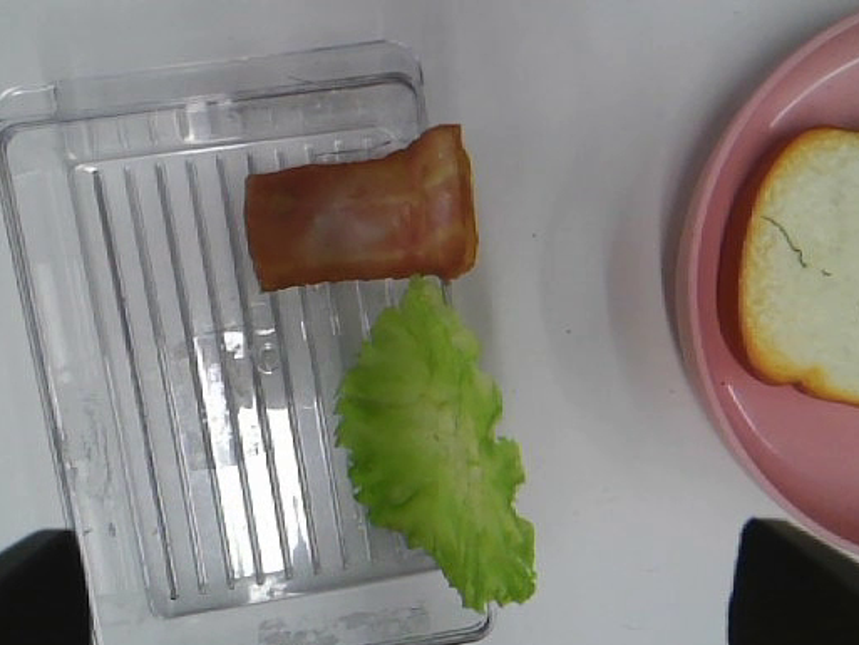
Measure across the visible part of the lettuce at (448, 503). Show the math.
Real size ~ 11.1 cm
Opposite edges: (381, 314), (485, 608)
Size in the image = sqrt((485 - 381)**2 + (608 - 314)**2) = 312 px
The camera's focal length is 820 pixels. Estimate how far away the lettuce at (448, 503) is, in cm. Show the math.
Depth = focal length * real size / size in the image = 820 * 11.1 / 312 = 29.2 cm
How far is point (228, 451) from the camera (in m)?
0.314
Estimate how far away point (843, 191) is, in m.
0.298
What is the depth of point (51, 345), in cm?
30.5
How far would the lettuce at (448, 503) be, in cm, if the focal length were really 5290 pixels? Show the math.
Depth = focal length * real size / size in the image = 5290 * 11.1 / 312 = 188.2 cm
